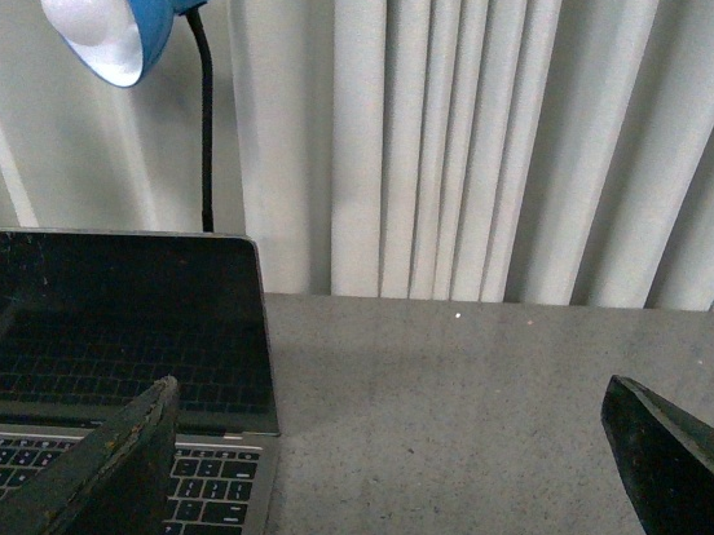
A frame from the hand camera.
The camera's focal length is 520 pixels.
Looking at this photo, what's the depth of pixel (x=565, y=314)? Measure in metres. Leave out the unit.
0.620

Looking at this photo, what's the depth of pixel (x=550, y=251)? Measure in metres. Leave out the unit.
0.615

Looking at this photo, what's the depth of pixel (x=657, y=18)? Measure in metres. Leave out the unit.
0.504

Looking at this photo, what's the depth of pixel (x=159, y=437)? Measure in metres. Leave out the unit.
0.086

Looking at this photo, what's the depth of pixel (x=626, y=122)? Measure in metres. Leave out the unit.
0.561

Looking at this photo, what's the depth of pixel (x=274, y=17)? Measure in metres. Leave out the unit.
0.479

